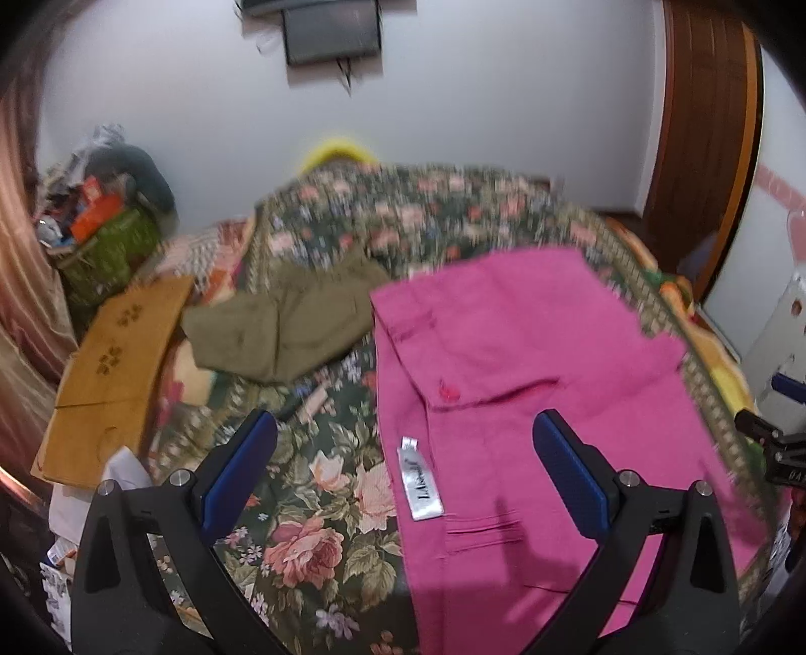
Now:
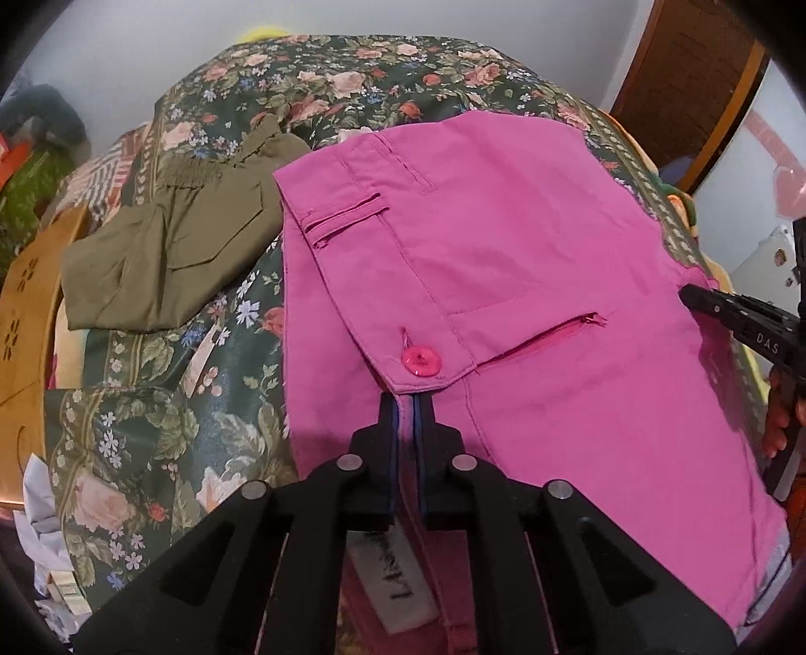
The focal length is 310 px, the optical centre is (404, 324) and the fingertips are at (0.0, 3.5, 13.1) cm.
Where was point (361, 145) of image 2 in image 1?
[423, 281]
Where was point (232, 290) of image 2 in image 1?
[333, 365]
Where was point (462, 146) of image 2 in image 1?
[483, 279]
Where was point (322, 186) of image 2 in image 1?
[399, 306]
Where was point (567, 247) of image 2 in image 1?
[547, 341]
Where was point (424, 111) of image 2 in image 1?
[463, 251]
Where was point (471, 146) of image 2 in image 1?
[489, 279]
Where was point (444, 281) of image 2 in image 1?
[464, 360]
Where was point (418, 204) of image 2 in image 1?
[453, 318]
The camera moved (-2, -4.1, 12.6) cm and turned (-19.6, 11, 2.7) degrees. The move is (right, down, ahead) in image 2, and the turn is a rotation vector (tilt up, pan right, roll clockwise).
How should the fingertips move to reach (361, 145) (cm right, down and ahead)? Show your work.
Same point in image 1: (423, 281)
Lens distortion: too large to triangulate
Estimated depth ≈ 18.1 cm
Right of the camera ≈ -2.8 cm
Down from the camera ≈ -11.9 cm
Offset = (right, down, depth) − fingertips = (-2.8, -11.9, 18.1) − (0.0, 3.5, 13.1) = (-2.8, -15.4, 5.0) cm
Between the fingers? no
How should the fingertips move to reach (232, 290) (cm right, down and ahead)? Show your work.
Same point in image 1: (333, 365)
Lens distortion: too large to triangulate
Estimated depth ≈ 22.5 cm
Right of the camera ≈ -14.1 cm
Down from the camera ≈ -2.7 cm
Offset = (right, down, depth) − fingertips = (-14.1, -2.7, 22.5) − (0.0, 3.5, 13.1) = (-14.1, -6.2, 9.4) cm
Between the fingers? no
